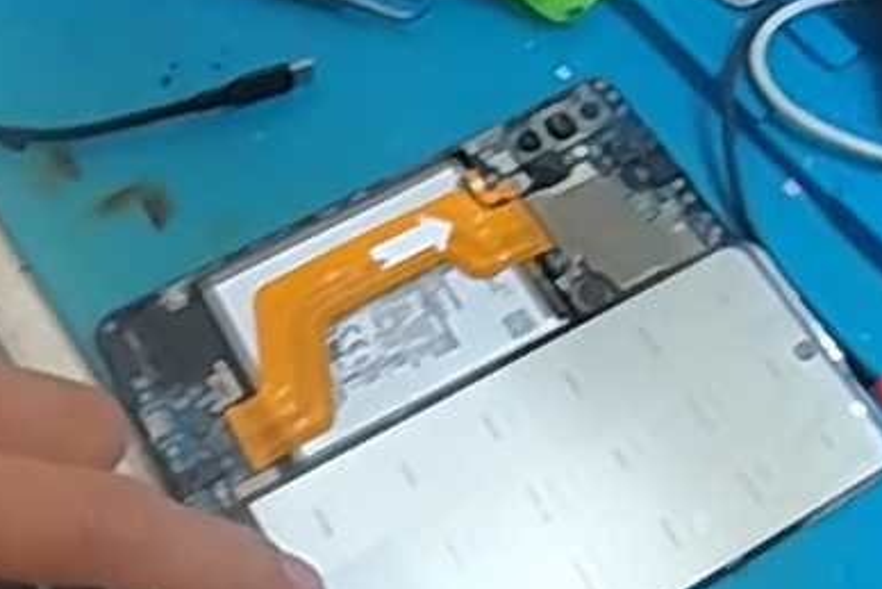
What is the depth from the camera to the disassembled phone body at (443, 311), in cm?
37.8
